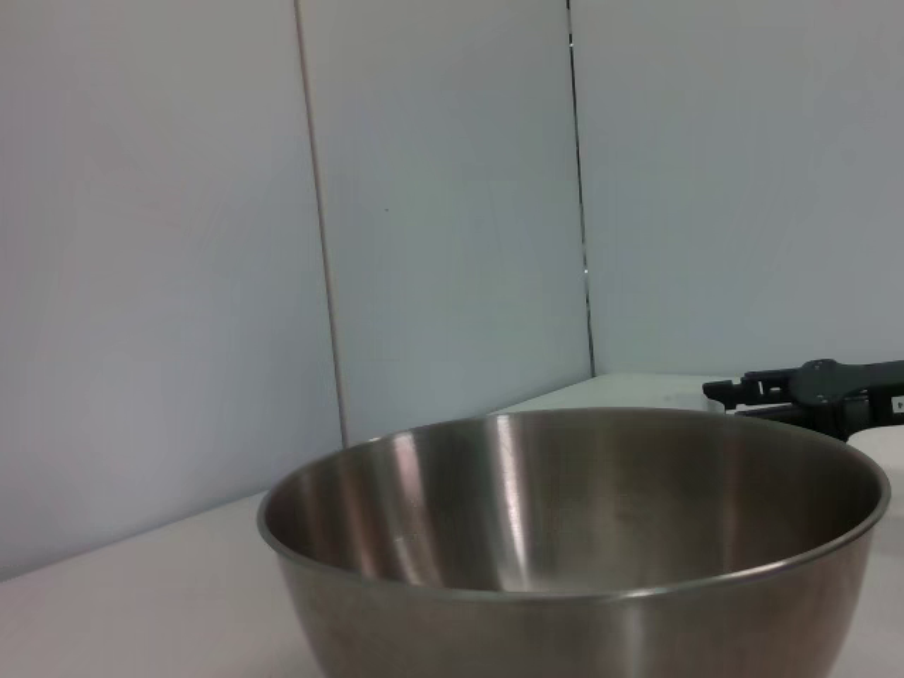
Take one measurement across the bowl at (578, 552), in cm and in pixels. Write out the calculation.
True size ≈ 19.0 cm
Opposite edges: (266, 543), (870, 543)
Size in the image = 870 - 266 = 604 px
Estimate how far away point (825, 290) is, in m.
0.81
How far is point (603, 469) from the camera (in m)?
0.42
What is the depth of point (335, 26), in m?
0.69
